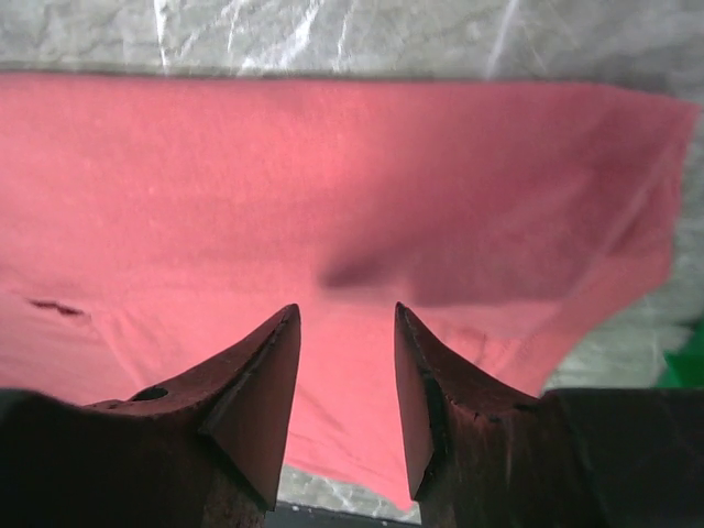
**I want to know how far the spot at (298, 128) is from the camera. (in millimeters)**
151

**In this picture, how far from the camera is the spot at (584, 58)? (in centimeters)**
12.4

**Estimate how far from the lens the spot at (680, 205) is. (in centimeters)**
14.4

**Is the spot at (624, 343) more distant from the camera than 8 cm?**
yes

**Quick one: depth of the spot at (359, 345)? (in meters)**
0.212

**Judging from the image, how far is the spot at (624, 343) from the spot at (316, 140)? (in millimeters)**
156

